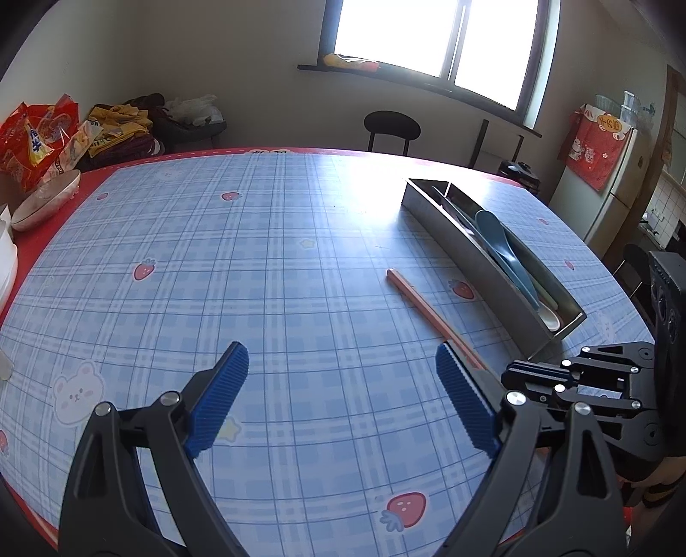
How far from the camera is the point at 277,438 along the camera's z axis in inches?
5.22

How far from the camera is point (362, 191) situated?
38.1cm

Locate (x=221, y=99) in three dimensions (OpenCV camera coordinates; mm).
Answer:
(-540, -779, 887)

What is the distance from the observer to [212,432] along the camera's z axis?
0.069 meters

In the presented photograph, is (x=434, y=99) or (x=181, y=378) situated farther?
(x=434, y=99)

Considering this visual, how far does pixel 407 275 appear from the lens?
256mm

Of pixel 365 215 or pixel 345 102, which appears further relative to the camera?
pixel 345 102

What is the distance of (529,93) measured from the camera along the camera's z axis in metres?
1.127

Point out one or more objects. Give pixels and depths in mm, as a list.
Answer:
- table [300, 266]: 245 mm

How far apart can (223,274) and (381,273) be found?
149 millimetres

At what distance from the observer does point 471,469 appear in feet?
0.408

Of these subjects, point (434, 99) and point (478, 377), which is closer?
point (478, 377)

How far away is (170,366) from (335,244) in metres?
0.196

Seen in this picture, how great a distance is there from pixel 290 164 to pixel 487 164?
4.784ft

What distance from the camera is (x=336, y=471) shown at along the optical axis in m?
0.123

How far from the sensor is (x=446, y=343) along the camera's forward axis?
0.348ft

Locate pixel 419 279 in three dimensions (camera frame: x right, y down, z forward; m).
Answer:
(0.076, 0.004, 0.255)

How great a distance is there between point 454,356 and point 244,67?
126.8 centimetres
